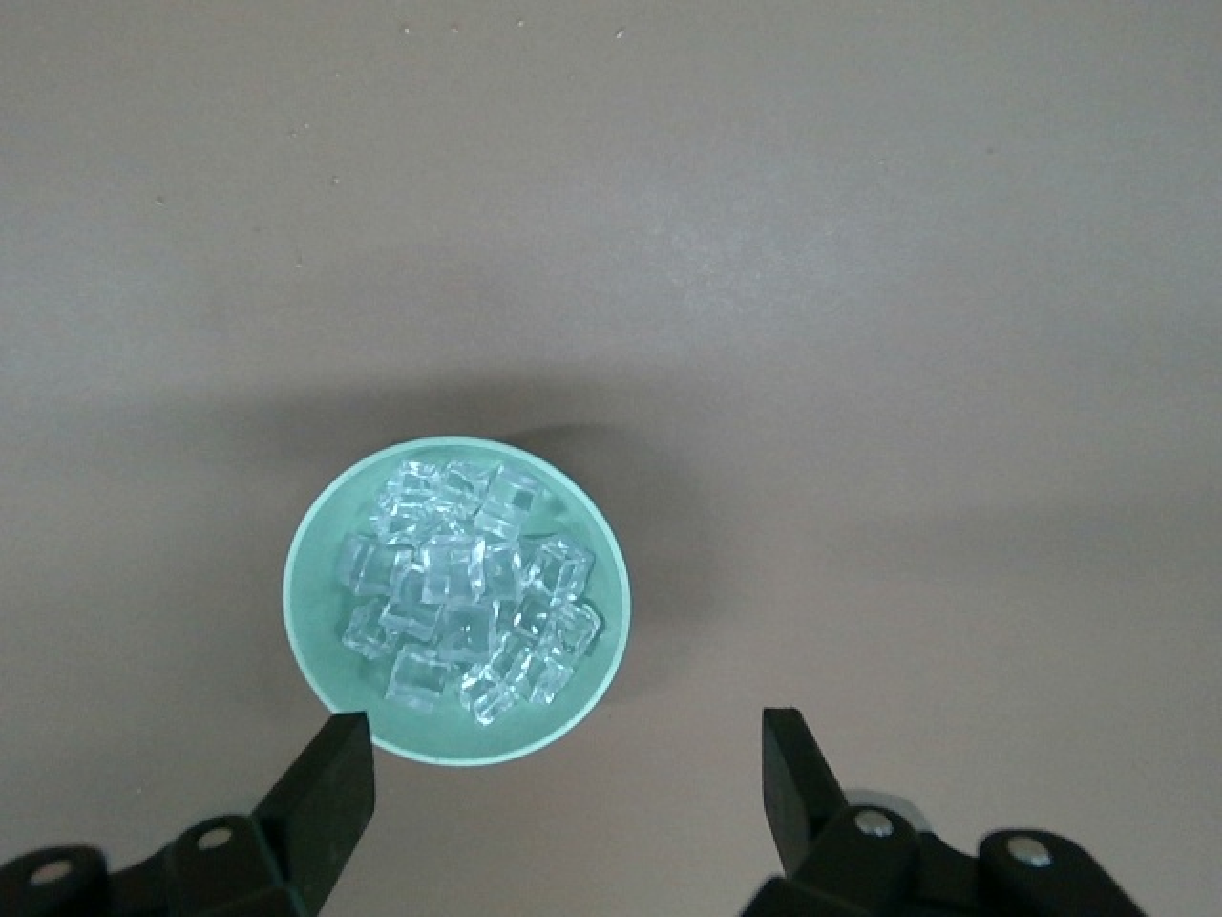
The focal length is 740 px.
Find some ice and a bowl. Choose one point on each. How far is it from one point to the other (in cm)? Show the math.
Ice: pixel (417, 677), depth ≈ 31.7 cm
Bowl: pixel (350, 682), depth ≈ 30.9 cm
Gap in the image plane ≈ 2.6 cm
Depth gap = 31.7 - 30.9 = 0.8 cm
Distance = √(gap in the image plane² + depth gap²) = √(2.6² + 0.8²) = 2.7 cm
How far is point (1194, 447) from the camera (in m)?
0.332
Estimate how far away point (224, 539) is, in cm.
33.1
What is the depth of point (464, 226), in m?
0.309
